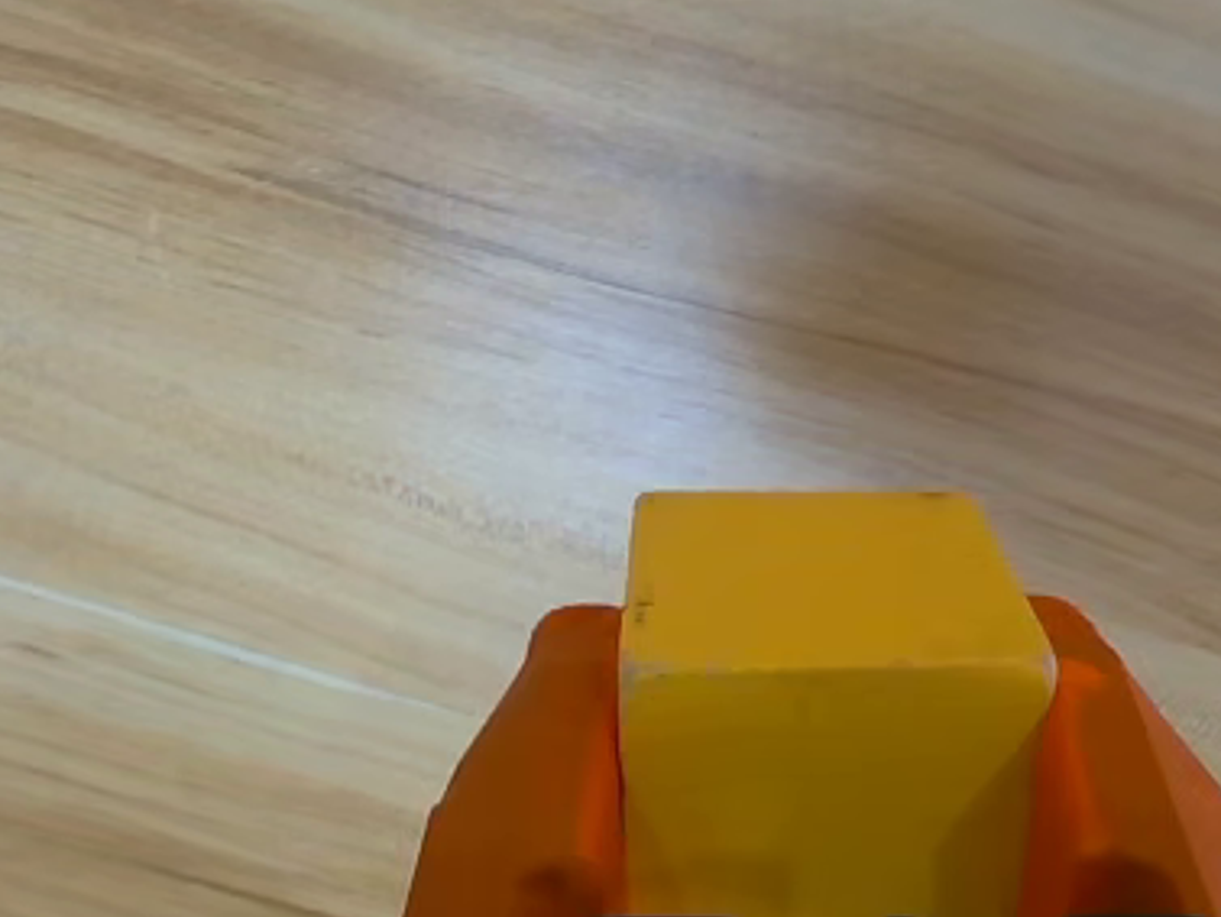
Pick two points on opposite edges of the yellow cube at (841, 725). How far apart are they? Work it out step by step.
Physical size ≈ 3.9 cm
Endpoints: (620, 725), (1034, 725)
Size in pixels = 1034 - 620 = 414 px
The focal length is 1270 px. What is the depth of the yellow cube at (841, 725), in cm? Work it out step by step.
Distance from the camera = focal length × physical size / size in pixels = 1270 × 3.9 / 414 = 12.0 cm
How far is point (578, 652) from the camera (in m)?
0.132
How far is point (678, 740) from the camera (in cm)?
11.9
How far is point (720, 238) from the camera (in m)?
0.227
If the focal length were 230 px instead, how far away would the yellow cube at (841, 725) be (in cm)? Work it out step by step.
Distance from the camera = focal length × physical size / size in pixels = 230 × 3.9 / 414 = 2.2 cm
